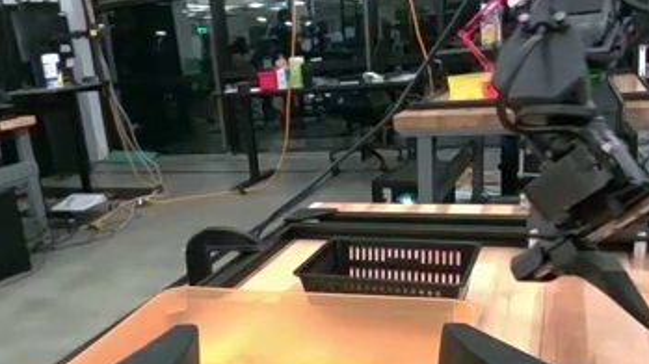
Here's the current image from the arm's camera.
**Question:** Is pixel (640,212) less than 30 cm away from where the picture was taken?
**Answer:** no

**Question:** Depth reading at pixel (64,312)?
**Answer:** roughly 257 cm

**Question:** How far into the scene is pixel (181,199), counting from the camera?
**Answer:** roughly 458 cm

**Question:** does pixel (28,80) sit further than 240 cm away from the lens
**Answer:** yes

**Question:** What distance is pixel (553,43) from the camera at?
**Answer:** roughly 45 cm

